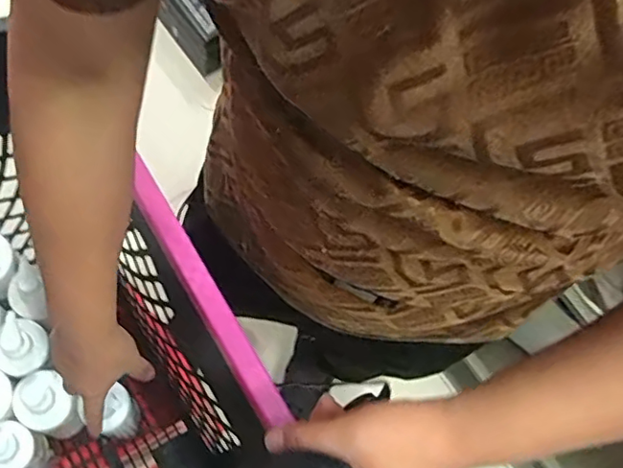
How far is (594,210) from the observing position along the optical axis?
0.324 m

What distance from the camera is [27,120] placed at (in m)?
0.365

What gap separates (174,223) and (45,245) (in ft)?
0.364

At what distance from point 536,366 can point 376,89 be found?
0.232 m

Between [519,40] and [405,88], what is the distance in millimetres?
43

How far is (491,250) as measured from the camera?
0.340m

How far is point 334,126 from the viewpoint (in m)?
0.298

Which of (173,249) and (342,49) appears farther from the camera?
(173,249)

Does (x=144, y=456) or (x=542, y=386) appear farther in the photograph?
(x=144, y=456)

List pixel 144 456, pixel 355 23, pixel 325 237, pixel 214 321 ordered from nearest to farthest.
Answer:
pixel 355 23 → pixel 325 237 → pixel 214 321 → pixel 144 456

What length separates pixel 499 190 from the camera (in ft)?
1.021

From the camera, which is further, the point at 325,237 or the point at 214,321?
the point at 214,321

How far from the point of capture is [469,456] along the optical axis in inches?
15.06

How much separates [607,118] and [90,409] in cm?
54.3

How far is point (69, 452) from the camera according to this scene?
80.9cm

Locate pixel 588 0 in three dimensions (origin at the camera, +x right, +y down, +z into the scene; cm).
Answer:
(8.2, -7.0, 21.8)

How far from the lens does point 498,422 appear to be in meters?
0.383

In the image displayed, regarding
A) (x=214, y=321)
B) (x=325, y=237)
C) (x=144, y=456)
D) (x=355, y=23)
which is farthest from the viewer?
(x=144, y=456)

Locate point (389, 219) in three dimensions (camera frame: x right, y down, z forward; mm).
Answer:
(39, -6, 339)

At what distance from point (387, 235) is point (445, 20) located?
134mm

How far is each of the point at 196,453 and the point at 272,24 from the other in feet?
2.364

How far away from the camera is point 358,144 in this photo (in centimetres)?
29.9

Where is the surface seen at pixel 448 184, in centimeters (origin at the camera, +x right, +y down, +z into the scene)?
(6.2, -2.1, 31.1)
